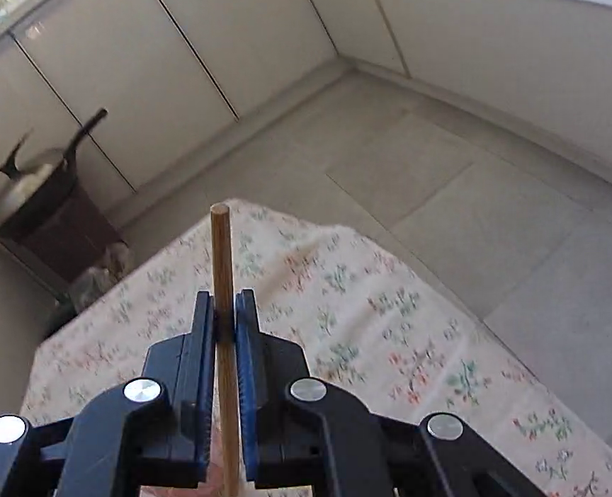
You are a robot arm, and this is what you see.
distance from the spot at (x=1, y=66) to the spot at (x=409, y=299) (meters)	1.20
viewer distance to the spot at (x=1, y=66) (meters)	0.93
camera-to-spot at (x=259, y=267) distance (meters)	0.55
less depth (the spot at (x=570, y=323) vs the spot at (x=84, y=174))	spot at (x=570, y=323)
